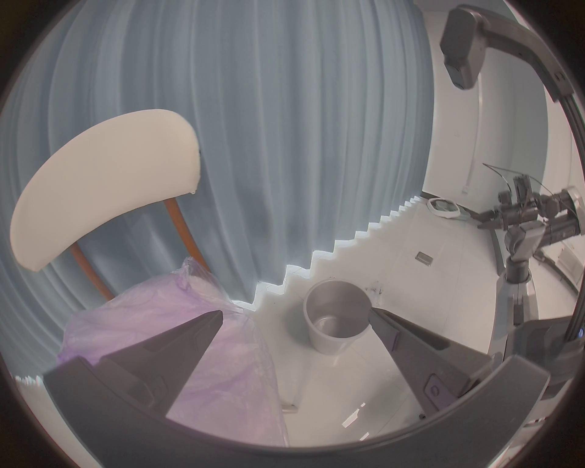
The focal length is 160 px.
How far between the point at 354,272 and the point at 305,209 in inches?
19.44

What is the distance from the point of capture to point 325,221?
0.888m

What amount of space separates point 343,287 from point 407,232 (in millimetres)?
1065

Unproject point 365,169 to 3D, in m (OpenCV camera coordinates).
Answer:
(0.439, -0.384, 0.851)

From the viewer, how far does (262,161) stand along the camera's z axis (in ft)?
1.517

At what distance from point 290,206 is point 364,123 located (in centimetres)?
58.5

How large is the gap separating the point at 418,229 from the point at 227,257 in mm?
1551

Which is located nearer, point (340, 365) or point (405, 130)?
point (340, 365)

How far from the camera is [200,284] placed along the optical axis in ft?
0.918

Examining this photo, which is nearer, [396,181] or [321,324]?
[321,324]

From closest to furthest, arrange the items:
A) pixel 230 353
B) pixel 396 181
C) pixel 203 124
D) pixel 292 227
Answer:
pixel 230 353, pixel 203 124, pixel 292 227, pixel 396 181

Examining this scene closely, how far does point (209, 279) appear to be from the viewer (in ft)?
0.993

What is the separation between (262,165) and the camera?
471mm

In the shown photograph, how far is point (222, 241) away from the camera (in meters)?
0.511

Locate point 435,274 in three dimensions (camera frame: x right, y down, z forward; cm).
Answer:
(92.6, 26.0, 77.8)

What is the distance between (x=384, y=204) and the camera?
1.210 metres

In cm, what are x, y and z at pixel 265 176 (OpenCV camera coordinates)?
(-8.7, -18.5, 49.0)

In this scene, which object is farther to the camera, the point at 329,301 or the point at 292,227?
the point at 292,227

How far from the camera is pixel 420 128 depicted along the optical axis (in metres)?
1.105

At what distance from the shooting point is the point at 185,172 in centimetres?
22.2

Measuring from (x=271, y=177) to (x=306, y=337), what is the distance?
664mm

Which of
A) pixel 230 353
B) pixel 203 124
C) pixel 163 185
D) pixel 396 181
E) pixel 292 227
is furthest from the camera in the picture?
pixel 396 181

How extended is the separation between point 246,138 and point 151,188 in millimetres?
333
